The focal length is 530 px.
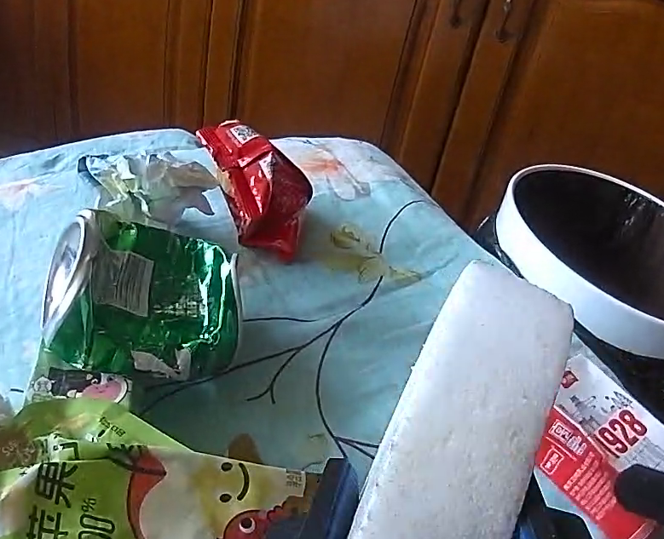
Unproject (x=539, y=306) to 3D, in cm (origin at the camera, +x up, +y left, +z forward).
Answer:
(-0.8, -4.4, 10.8)

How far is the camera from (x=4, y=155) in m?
1.273

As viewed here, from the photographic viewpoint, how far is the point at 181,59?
936 mm

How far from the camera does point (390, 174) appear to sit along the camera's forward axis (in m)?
0.425

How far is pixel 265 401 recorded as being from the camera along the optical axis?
246mm

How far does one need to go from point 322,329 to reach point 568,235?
0.296m

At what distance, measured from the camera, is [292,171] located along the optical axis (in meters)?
0.314

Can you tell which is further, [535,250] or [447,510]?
[535,250]

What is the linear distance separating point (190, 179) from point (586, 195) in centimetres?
34.6

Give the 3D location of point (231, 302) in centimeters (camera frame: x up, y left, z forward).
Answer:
(-1.4, 4.5, 23.4)

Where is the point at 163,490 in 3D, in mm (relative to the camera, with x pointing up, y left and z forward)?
(-69, 58, 159)

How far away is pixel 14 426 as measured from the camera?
163 mm

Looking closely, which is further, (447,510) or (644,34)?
(644,34)

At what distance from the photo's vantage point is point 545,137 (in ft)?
2.556

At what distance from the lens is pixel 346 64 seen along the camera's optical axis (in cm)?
83.5

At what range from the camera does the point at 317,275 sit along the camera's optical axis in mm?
320

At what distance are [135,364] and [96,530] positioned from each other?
0.074m

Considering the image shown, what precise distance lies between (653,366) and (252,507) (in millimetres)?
275

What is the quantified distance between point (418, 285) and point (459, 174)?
1.963 feet

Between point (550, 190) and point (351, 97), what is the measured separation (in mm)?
511

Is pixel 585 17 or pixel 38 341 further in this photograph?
pixel 585 17

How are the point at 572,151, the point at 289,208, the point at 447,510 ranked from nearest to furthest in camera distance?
the point at 447,510
the point at 289,208
the point at 572,151

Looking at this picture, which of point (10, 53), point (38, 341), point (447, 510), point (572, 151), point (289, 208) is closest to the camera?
point (447, 510)
